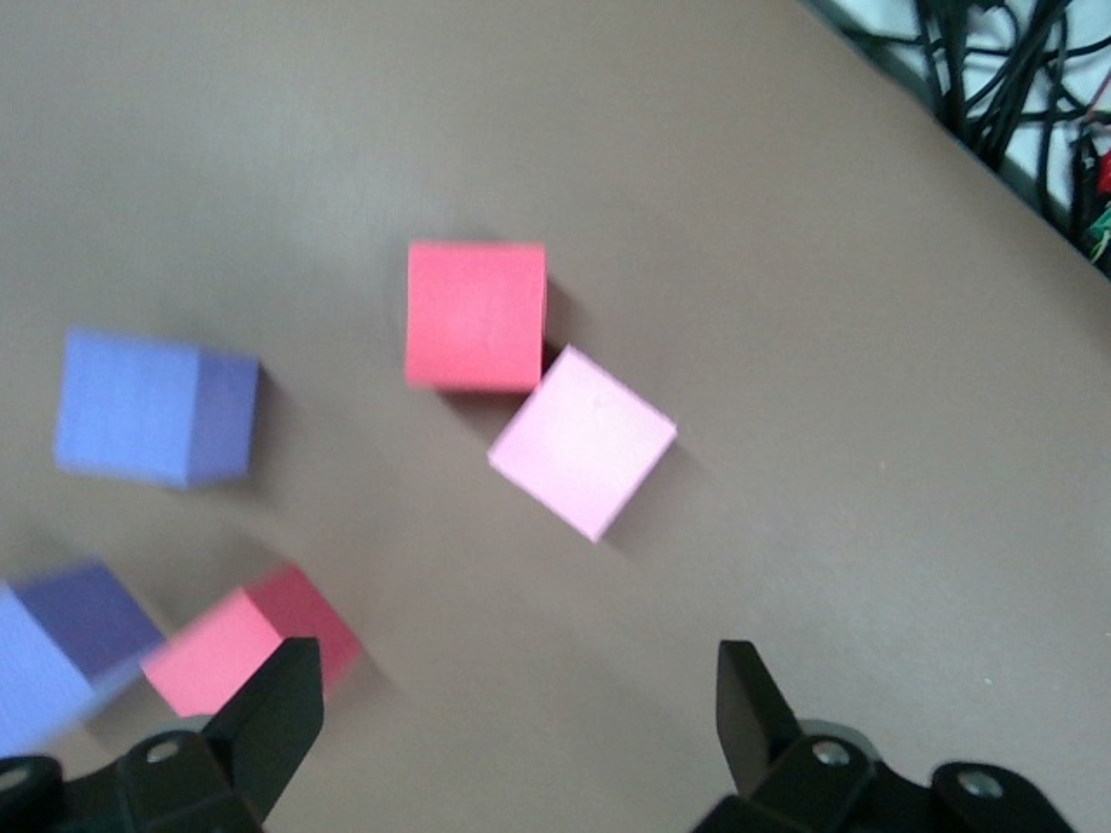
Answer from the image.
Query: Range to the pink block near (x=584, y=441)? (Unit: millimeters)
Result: 298 mm
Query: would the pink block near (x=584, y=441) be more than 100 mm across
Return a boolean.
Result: false
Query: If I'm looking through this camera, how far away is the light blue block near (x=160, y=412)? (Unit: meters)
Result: 0.297 m
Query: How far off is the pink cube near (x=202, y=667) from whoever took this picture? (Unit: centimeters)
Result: 29.9 cm
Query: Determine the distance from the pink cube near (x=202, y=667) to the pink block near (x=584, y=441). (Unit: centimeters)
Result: 19.9 cm
